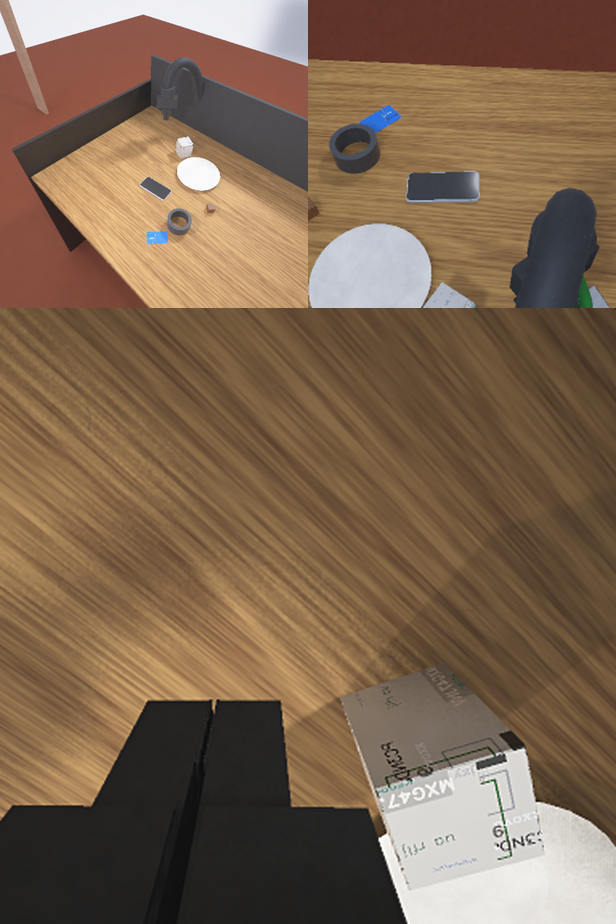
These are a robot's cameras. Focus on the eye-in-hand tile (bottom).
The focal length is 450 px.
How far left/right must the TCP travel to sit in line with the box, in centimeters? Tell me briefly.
9.3 cm right to line up with the box.
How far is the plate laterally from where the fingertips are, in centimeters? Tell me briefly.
Best guess: 21.5 cm right.
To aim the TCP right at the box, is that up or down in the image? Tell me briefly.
It has to go down to point at the box.
